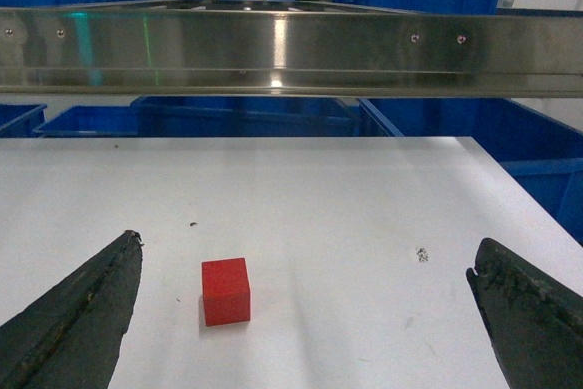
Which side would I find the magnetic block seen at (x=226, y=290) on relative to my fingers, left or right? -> That's left.
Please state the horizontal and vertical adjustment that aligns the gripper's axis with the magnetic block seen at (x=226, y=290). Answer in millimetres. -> Move the gripper 43 millimetres to the left and 159 millimetres down.
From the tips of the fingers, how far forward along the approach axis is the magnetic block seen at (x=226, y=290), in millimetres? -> Approx. 127 millimetres.
